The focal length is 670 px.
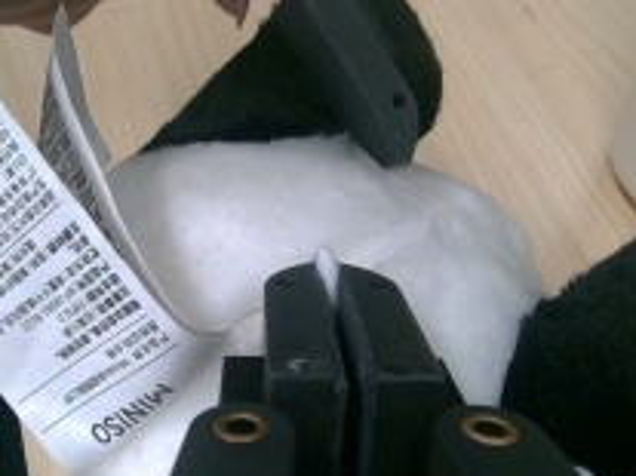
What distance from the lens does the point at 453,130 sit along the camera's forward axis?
0.38 meters

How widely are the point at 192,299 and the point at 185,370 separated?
0.067 feet

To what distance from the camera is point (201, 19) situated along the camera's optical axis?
0.44 meters

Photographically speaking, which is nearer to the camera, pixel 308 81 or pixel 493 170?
pixel 308 81

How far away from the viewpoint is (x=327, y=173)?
0.477ft

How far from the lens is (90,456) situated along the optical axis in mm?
116

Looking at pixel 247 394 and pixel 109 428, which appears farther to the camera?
pixel 109 428

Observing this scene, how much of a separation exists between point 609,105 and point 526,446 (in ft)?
1.15

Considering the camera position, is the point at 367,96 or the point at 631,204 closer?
the point at 367,96

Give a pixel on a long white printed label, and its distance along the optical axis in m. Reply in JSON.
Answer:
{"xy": [23, 253], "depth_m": 0.115}

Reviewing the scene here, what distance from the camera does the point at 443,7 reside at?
0.42 metres

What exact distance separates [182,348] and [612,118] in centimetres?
33.3

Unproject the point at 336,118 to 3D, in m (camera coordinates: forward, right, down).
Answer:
(0.152, 0.004, -0.027)

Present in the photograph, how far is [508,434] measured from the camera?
0.07 meters

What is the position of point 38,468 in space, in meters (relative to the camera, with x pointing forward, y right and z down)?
(0.302, -0.133, 0.110)

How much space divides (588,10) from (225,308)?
1.214 ft

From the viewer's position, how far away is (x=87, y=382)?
0.12 m

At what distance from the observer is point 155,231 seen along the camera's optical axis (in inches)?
5.41
